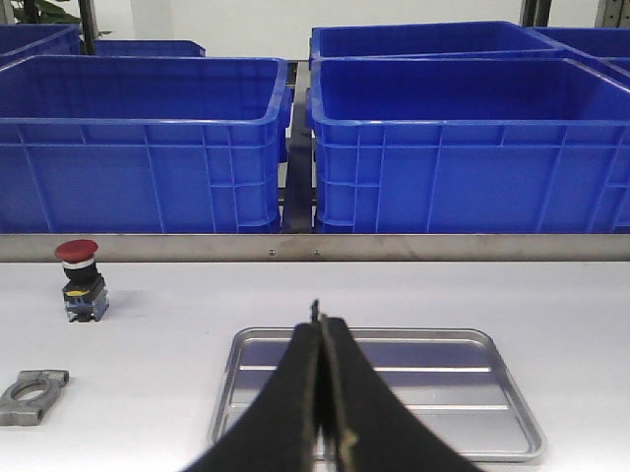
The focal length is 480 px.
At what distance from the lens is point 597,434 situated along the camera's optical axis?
35.3cm

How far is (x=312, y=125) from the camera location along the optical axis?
0.572 metres

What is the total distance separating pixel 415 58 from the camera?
754mm

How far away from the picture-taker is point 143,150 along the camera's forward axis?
53.4 cm

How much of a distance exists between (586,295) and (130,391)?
1.506 feet

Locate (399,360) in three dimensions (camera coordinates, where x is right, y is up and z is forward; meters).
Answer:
(0.070, -0.117, 0.421)

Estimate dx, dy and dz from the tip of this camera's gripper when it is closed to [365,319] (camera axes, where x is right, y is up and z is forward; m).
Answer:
(0.047, -0.061, 0.363)

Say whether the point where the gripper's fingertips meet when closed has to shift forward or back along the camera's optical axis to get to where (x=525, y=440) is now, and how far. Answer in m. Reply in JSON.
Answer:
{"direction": "forward", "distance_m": 0.229}

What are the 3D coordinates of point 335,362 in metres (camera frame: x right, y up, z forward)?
(0.003, -0.026, 0.091)

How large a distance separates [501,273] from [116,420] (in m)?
0.423

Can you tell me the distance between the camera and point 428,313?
0.489 meters

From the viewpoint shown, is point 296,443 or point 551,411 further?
point 551,411

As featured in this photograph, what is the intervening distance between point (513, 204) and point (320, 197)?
224 mm

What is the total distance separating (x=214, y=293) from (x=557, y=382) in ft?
1.110

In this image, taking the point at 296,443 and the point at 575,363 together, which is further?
the point at 575,363

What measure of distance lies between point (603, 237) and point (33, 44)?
93.5cm

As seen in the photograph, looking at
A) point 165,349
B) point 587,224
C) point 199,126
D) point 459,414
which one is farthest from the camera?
point 587,224

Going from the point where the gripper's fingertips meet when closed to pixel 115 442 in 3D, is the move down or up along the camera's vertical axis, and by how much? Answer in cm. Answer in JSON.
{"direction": "down", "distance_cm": 12.0}

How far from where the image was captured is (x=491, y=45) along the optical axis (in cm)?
99.0

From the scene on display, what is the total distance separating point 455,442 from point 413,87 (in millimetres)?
565

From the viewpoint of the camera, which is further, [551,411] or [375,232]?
[375,232]

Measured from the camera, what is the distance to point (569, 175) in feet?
1.766

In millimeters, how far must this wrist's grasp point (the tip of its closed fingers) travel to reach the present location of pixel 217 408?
283

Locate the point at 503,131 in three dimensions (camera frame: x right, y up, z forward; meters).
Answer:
(0.196, 0.100, 0.512)

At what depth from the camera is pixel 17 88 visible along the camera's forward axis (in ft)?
2.364

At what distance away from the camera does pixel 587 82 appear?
2.220 feet

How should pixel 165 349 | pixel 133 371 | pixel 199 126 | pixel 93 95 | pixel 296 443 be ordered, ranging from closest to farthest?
1. pixel 296 443
2. pixel 133 371
3. pixel 165 349
4. pixel 199 126
5. pixel 93 95
